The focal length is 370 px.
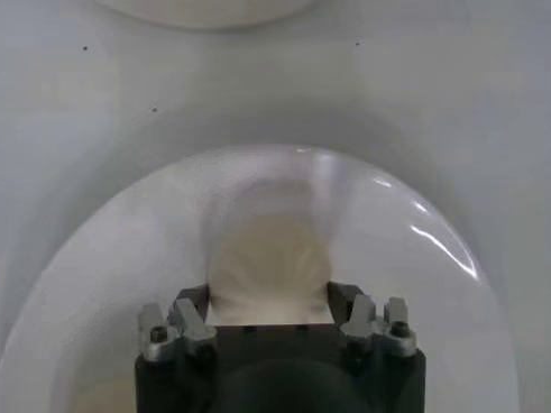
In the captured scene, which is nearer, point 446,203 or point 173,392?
point 173,392

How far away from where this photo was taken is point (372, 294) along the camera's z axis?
26.0 cm

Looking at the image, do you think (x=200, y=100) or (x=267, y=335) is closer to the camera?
(x=267, y=335)

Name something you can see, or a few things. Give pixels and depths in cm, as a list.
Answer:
- baozi (268, 260): 22.6 cm

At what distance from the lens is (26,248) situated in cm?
22.5

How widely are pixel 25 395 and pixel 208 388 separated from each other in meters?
0.144

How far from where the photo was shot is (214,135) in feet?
0.831

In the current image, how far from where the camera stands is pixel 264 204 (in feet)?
0.800

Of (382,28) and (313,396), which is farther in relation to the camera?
(382,28)

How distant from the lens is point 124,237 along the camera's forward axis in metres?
0.221

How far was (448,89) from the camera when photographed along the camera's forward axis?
0.290 metres

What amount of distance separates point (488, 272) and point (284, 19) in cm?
24.1

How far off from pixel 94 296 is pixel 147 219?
57 mm

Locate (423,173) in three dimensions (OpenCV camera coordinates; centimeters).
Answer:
(11.0, -2.4, 27.9)

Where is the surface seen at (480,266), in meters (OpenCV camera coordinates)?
(0.154, 0.045, 0.282)

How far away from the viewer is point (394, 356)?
15.1 centimetres

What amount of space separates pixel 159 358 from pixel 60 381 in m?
0.118

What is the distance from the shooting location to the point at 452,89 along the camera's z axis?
29.0cm
